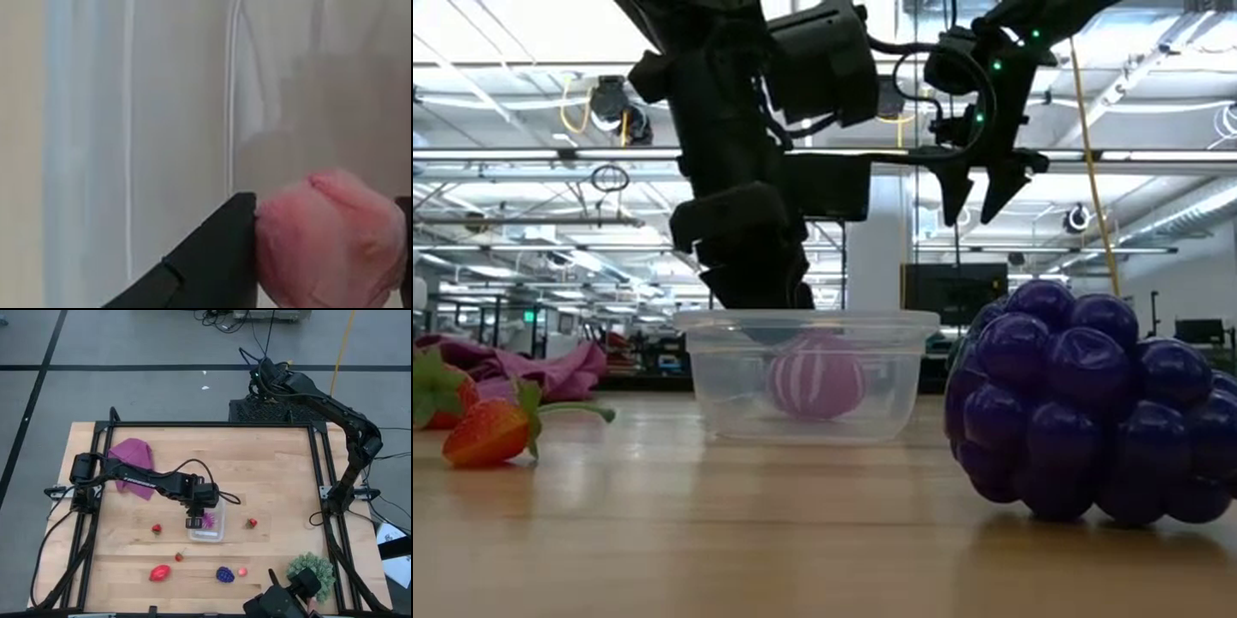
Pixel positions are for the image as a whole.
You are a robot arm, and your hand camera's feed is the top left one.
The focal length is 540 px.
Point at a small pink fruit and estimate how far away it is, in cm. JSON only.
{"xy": [330, 250], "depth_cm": 8.8}
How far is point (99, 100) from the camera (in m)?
0.142
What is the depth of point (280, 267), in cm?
9.0
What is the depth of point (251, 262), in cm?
8.8
